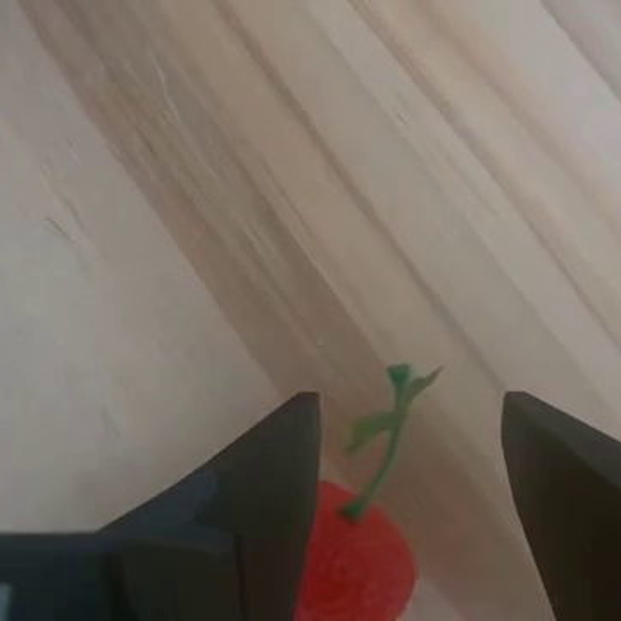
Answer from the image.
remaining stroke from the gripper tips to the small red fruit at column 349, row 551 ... 1.1 cm.
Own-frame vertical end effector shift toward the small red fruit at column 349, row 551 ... Down.
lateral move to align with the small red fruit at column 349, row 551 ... Left: 1.5 cm.
